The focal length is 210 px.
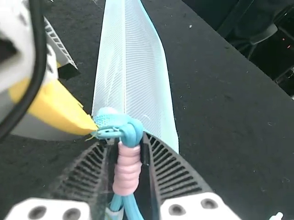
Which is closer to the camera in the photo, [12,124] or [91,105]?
[12,124]

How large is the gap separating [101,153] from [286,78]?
1.33 metres

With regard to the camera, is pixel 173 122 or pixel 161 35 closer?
pixel 173 122

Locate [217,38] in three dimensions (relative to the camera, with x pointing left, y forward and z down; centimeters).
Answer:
(-13.9, 39.5, -13.0)

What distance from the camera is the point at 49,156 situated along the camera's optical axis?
8.02 inches

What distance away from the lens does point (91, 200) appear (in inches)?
3.18

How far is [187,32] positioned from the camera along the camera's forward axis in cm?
37.8

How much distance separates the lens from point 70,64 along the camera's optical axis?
0.504ft

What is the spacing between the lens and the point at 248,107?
31.9 centimetres

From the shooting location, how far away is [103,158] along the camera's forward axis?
0.10 metres

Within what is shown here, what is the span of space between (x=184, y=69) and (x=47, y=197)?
282 mm

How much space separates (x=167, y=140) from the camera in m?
0.22

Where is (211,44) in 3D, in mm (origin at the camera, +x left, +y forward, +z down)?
(-121, 378, -113)

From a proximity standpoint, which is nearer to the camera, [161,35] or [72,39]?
[72,39]

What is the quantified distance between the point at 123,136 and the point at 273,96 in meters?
0.33

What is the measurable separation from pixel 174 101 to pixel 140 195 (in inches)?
5.25

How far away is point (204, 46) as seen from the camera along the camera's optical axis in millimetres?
369

